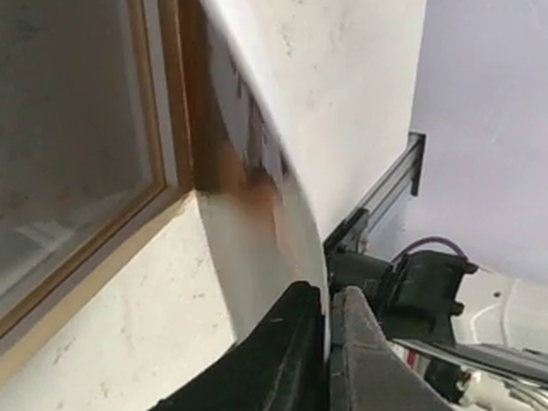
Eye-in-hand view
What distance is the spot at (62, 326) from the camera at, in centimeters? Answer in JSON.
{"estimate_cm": 39.5}
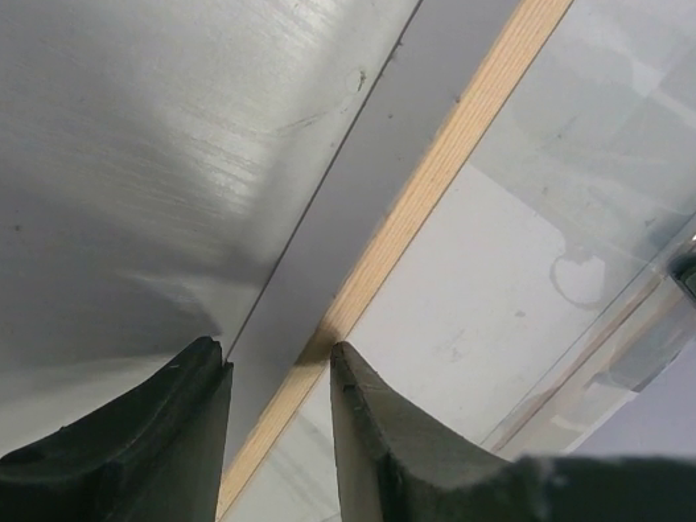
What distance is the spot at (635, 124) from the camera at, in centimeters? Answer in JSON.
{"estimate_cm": 22.3}
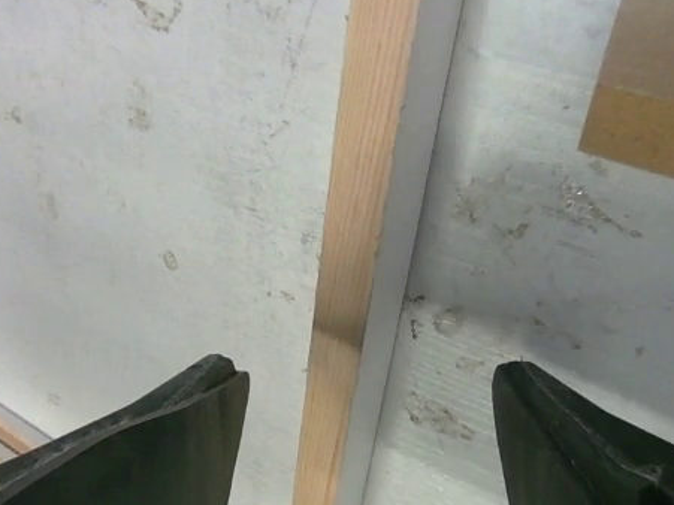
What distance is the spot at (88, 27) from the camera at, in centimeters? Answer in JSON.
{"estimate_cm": 20.0}
